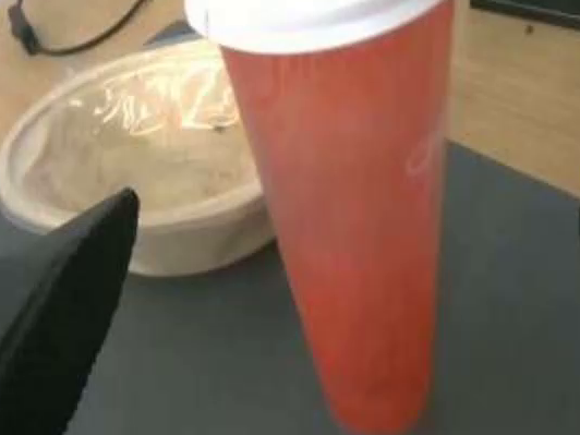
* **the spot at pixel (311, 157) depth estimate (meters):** 0.159
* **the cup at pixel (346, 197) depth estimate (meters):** 0.167
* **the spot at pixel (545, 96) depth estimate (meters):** 0.380
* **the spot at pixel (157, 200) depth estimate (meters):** 0.355
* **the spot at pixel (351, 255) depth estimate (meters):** 0.183
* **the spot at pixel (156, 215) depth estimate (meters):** 0.271
